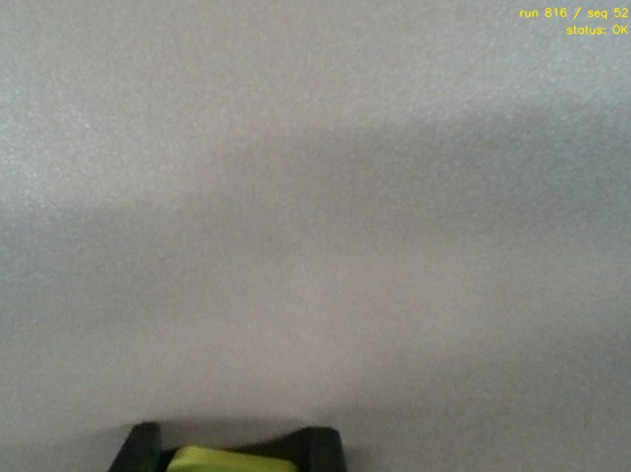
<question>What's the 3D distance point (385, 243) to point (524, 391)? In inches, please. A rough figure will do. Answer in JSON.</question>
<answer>{"estimate_in": 2}</answer>
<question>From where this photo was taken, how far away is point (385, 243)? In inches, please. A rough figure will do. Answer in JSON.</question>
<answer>{"estimate_in": 6}</answer>
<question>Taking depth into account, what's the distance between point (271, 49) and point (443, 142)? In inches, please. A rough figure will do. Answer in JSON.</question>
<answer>{"estimate_in": 2}</answer>
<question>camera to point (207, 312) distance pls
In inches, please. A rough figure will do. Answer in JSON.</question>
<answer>{"estimate_in": 6}</answer>
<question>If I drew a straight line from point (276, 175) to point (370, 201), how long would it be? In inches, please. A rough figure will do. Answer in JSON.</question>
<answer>{"estimate_in": 1}</answer>
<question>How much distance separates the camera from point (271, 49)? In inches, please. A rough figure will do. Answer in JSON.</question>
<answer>{"estimate_in": 6}</answer>
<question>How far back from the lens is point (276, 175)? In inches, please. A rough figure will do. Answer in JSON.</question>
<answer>{"estimate_in": 6}</answer>
